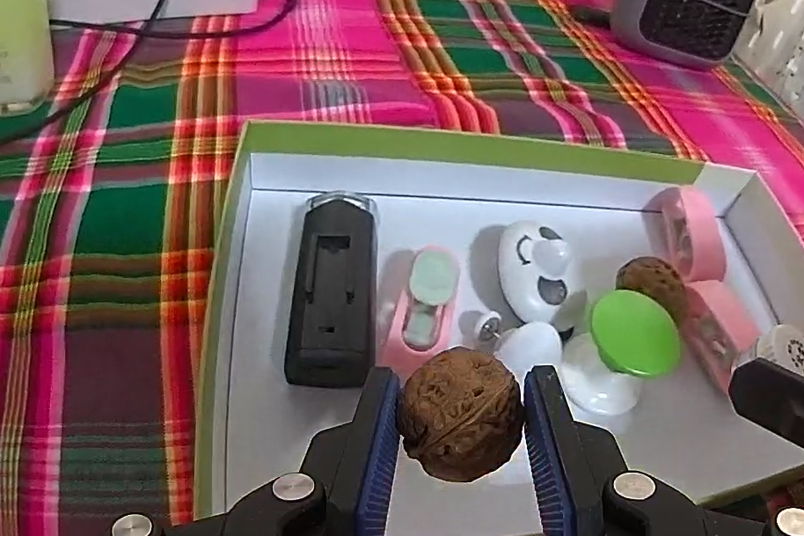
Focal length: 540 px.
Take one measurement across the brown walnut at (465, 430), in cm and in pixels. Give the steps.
True size ≈ 2.9 cm
Opposite edges: (442, 351), (479, 479)
Size in the image = sqrt((479 - 442)^2 + (479 - 351)^2) = 133 px
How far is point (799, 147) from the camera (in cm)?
37.5
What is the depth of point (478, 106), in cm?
28.0
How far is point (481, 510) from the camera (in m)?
0.147
